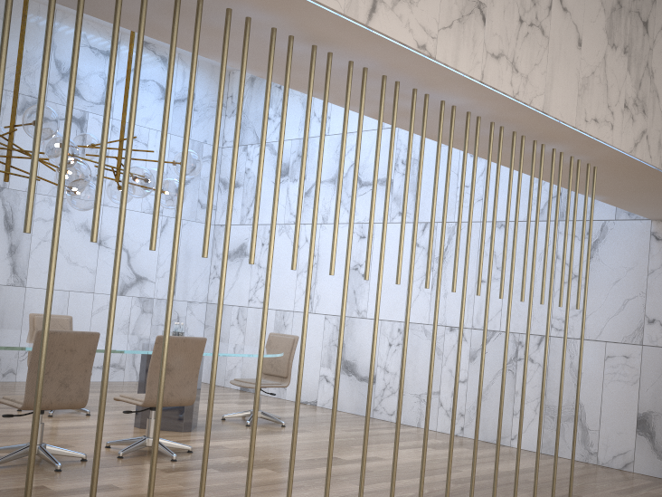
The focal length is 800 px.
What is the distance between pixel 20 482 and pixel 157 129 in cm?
760

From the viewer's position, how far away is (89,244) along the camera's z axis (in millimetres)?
11261

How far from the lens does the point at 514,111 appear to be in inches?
177

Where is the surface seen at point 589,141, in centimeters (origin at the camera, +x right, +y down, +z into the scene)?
(161, -66, 502)

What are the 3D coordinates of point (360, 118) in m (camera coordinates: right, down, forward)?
(0.14, -0.61, 3.75)

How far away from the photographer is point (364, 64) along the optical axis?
12.8 feet

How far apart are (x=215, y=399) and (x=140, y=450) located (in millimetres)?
3901

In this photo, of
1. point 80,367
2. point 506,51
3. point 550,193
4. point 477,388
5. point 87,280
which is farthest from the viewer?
point 87,280

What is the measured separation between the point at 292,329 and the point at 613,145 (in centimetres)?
691

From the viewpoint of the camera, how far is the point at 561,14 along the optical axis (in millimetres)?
4555

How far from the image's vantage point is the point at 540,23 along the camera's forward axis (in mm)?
4389

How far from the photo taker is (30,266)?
1063 cm

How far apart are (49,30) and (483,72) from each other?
216 cm

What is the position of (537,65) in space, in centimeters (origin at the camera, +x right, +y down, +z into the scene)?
(112, -99, 438)

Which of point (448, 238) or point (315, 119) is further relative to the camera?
point (315, 119)

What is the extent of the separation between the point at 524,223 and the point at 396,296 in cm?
197

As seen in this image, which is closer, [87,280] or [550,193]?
[550,193]

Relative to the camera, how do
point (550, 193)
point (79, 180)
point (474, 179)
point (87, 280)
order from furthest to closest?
point (87, 280) → point (79, 180) → point (550, 193) → point (474, 179)

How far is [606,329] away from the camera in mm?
8170

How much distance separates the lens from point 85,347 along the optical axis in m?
5.85

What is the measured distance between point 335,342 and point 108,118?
26.8ft

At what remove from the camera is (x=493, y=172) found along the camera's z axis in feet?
30.6

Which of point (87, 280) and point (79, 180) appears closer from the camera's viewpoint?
point (79, 180)
